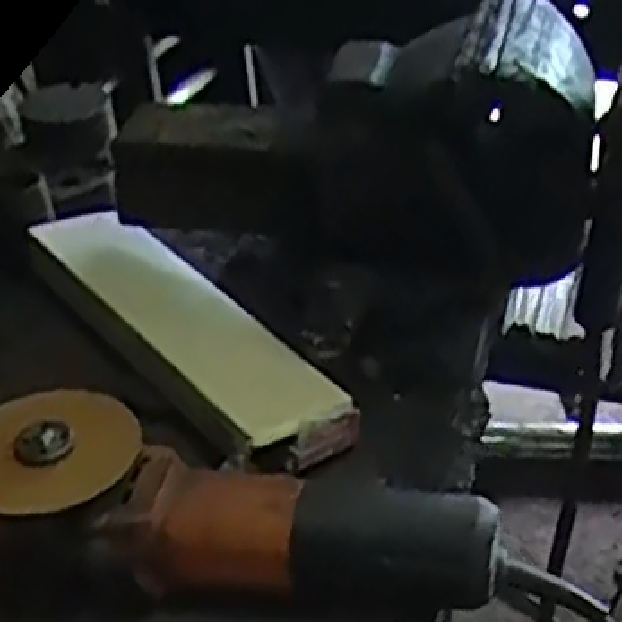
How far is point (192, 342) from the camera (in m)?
0.720
